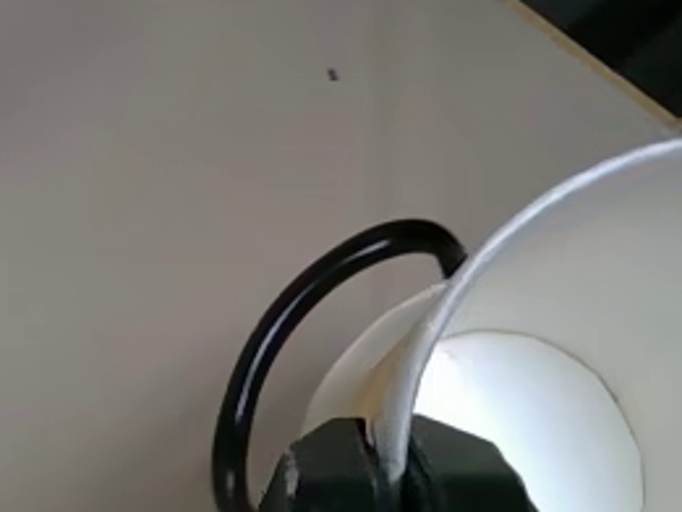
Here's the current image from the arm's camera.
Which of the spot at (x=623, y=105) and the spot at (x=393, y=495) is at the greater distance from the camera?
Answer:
the spot at (x=623, y=105)
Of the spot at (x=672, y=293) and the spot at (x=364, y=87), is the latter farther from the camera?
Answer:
yes
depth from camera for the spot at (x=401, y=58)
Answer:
33.5 cm
